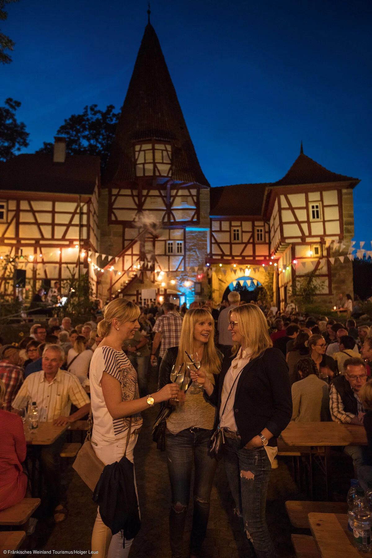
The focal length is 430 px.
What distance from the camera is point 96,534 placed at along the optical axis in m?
2.62

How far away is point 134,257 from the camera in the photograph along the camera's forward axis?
93.8ft

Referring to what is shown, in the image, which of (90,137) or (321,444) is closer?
(321,444)

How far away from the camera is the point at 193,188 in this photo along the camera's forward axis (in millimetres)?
29875

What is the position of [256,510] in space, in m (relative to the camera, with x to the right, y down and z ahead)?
(0.42, 1.39, 2.60)

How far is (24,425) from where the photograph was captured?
4023mm

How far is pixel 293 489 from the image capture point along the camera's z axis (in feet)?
14.9

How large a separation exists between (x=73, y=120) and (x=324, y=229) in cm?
2629

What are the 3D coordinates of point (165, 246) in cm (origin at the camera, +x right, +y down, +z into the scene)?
(-141, -216, 2927)

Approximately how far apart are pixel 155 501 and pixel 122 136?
3179cm

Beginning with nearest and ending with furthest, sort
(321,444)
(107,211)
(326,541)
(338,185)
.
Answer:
1. (326,541)
2. (321,444)
3. (338,185)
4. (107,211)

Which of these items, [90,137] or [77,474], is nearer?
[77,474]

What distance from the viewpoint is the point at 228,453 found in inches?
109

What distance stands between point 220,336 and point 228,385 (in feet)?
17.6

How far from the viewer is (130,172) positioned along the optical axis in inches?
1151

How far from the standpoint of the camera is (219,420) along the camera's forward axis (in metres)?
2.93

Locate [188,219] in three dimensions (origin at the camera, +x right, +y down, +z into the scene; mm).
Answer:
(137, -4005, 29469)

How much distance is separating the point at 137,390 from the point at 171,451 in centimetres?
52

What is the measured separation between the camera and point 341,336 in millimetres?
6367

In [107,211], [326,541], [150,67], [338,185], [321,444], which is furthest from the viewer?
[150,67]

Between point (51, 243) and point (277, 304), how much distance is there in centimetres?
1446

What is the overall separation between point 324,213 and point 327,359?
1940cm

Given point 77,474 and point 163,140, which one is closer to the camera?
point 77,474
